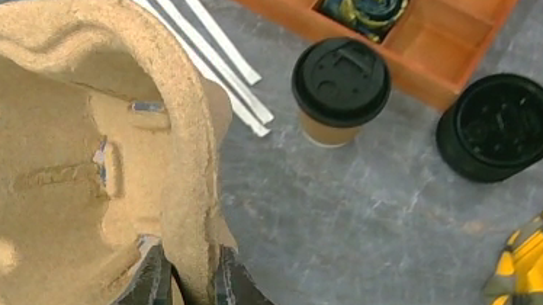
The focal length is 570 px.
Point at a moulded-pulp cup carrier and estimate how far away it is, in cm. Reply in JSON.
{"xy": [16, 176], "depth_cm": 18.0}
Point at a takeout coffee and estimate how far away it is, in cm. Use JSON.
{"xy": [340, 89], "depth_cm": 50.3}
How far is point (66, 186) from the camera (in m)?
0.192
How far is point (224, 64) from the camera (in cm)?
63.5
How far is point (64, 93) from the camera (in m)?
0.183
